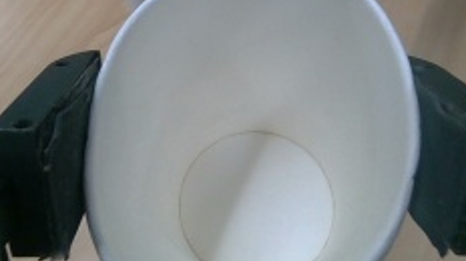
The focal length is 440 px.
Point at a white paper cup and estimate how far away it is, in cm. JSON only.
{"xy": [256, 127], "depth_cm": 13.8}
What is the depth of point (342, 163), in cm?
11.2
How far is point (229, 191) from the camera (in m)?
0.133
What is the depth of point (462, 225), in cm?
7.4
